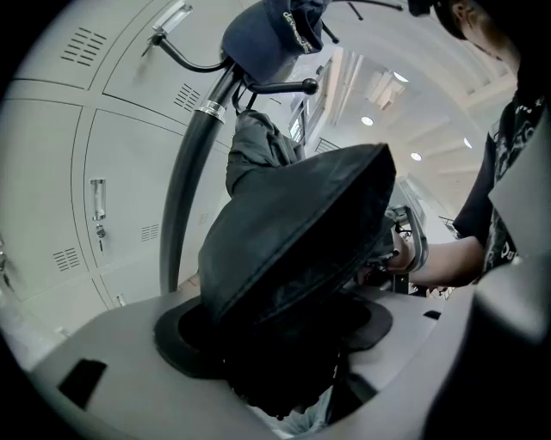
Locate a coat rack and estimate the distance from the camera (mm). If it isn't there, say "null".

<186, 180>, 180 mm

At what distance from the camera does the point at <164, 201> appear? (in mm) A rough figure will do. Leave out the unit.

353

How far off is the point at <219, 193> from the point at <223, 200>? (in mm) A rough figure will do. Leave out the unit.

52

